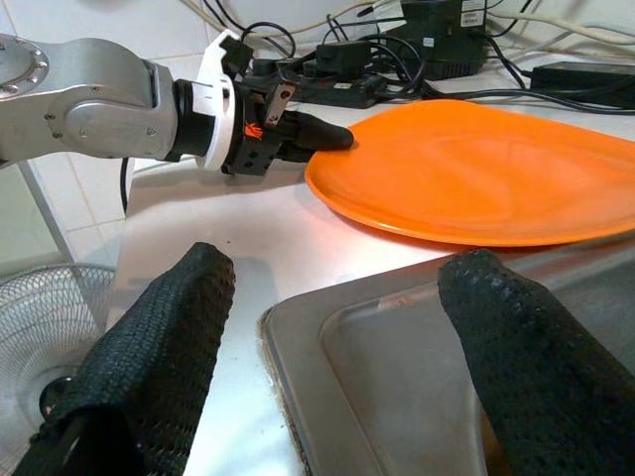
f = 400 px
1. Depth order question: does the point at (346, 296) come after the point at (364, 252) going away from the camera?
no
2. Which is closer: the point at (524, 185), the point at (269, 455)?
point at (269, 455)
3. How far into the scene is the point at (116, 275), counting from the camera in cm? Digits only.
22.4
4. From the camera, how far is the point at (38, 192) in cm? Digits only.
75.2
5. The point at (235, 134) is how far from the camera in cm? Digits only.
26.5
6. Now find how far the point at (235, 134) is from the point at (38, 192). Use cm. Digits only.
68.4
